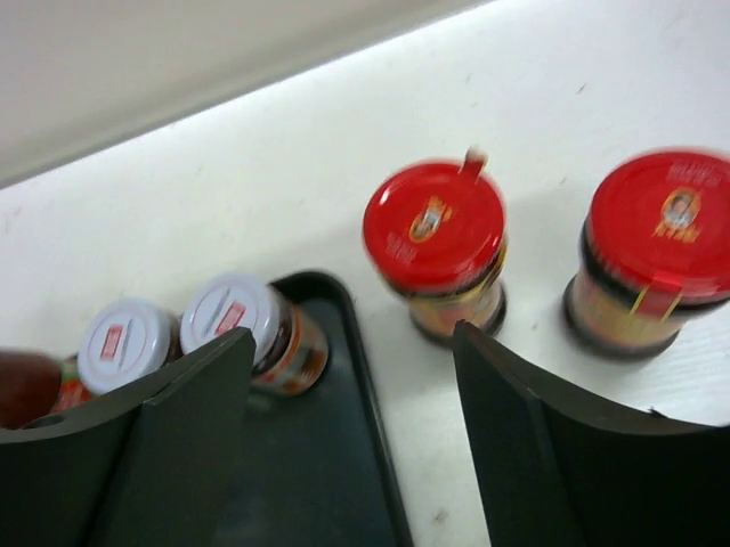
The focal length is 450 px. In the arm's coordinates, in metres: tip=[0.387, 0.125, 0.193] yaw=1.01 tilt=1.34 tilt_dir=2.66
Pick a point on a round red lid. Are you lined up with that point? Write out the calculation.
Round red lid: pixel (659, 210)
Where the gripper would land if it went straight down: (442, 416)
Gap right in the image ~ 0.115 m
Gap up in the image ~ 0.052 m
Image right, in the arm's axes = (cos(yaw), sin(yaw)) = (cos(1.01), sin(1.01)) = (0.532, 0.847)
Image up, in the arm's axes = (-sin(yaw), cos(yaw)) = (-0.847, 0.532)
Move = gap right * image right + gap up * image up = 0.115 * (0.532, 0.847) + 0.052 * (-0.847, 0.532) = (0.017, 0.125) m
Goal = tip + move = (0.387, 0.125) + (0.017, 0.125) = (0.404, 0.250) m
Length of the move = sqrt(0.017**2 + 0.125**2) = 0.126 m
Lined up (within 0.02 m)? 0.126 >= 0.02, so no
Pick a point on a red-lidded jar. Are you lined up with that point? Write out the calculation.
Red-lidded jar: pixel (435, 238)
Where the gripper would land if it went straight down: (442, 416)
Gap right in the image ~ 0.025 m
Gap up in the image ~ 0.055 m
Image right, in the arm's axes = (cos(yaw), sin(yaw)) = (cos(1.01), sin(1.01)) = (0.532, 0.847)
Image up, in the arm's axes = (-sin(yaw), cos(yaw)) = (-0.847, 0.532)
Move = gap right * image right + gap up * image up = 0.025 * (0.532, 0.847) + 0.055 * (-0.847, 0.532) = (-0.033, 0.050) m
Goal = tip + move = (0.387, 0.125) + (-0.033, 0.050) = (0.354, 0.175) m
Length of the move = sqrt((-0.033)**2 + 0.050**2) = 0.060 m
Lined up (within 0.02 m)? 0.060 >= 0.02, so no
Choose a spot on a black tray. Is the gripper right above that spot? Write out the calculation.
Black tray: pixel (315, 484)
Where the gripper would land if it went straight down: (442, 416)
Gap right in the image ~ -0.090 m
Gap up in the image ~ -0.041 m
Image right, in the arm's axes = (cos(yaw), sin(yaw)) = (cos(1.01), sin(1.01)) = (0.532, 0.847)
Image up, in the arm's axes = (-sin(yaw), cos(yaw)) = (-0.847, 0.532)
Move = gap right * image right + gap up * image up = -0.090 * (0.532, 0.847) + (-0.041) * (-0.847, 0.532) = (-0.013, -0.098) m
Goal = tip + move = (0.387, 0.125) + (-0.013, -0.098) = (0.374, 0.027) m
Length of the move = sqrt((-0.013)**2 + (-0.098)**2) = 0.099 m
Lined up (within 0.02 m)? 0.099 >= 0.02, so no
